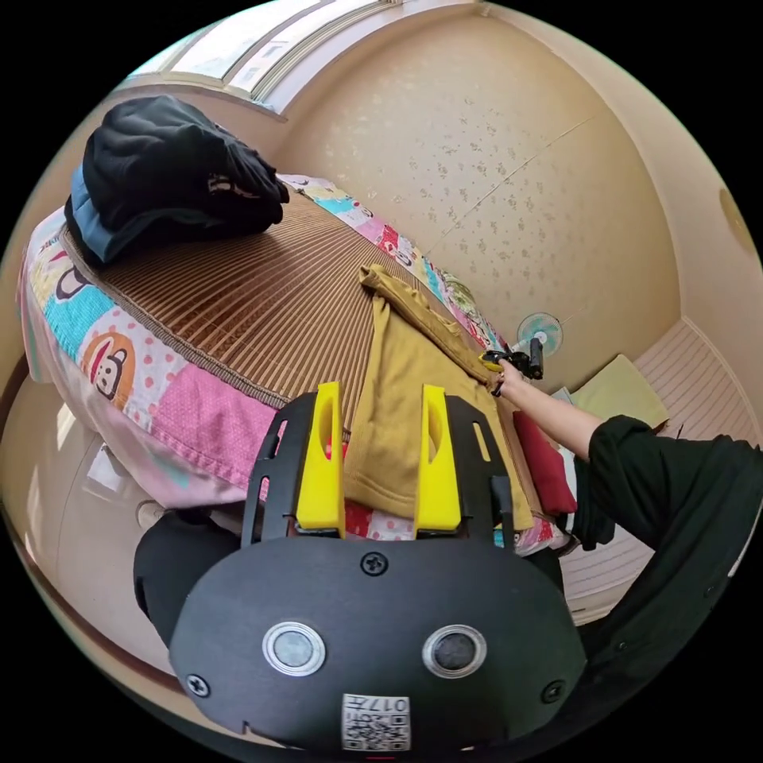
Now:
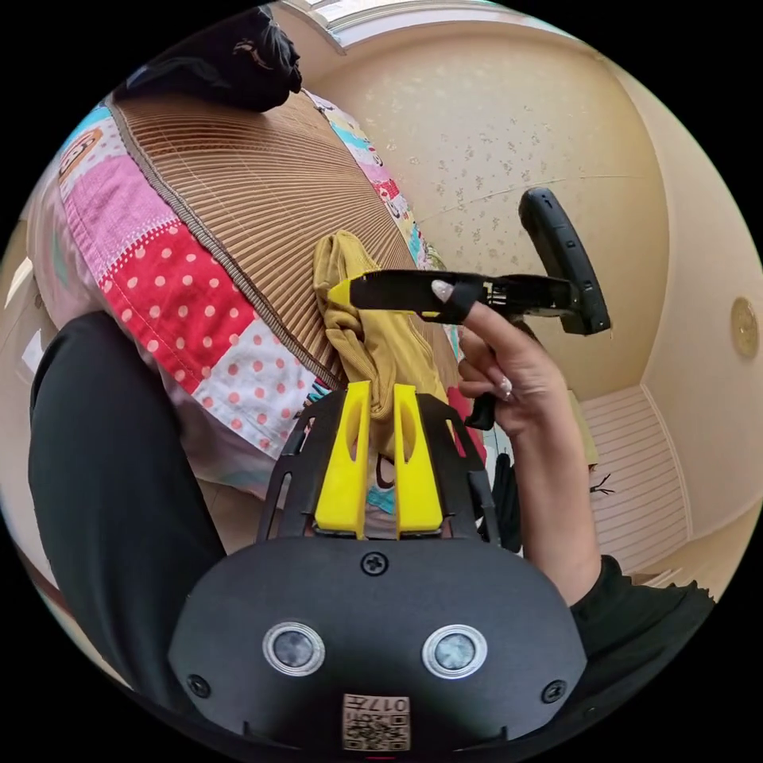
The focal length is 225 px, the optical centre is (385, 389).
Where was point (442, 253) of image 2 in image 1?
[458, 275]
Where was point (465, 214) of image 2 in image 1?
[464, 230]
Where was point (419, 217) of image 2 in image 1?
[424, 249]
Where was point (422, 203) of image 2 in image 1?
[421, 235]
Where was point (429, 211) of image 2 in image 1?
[431, 240]
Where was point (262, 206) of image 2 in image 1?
[336, 359]
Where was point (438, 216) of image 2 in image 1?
[441, 242]
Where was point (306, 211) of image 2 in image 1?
[360, 333]
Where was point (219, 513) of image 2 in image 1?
hidden
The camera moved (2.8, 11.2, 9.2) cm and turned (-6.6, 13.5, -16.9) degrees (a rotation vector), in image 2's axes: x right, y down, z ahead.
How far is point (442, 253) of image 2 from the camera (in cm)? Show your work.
In image 1: (458, 275)
Lens distortion: too large to triangulate
Estimated depth ~ 155.2 cm
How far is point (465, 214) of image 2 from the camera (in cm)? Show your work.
In image 1: (464, 230)
Lens distortion: too large to triangulate
Estimated depth ~ 129.0 cm
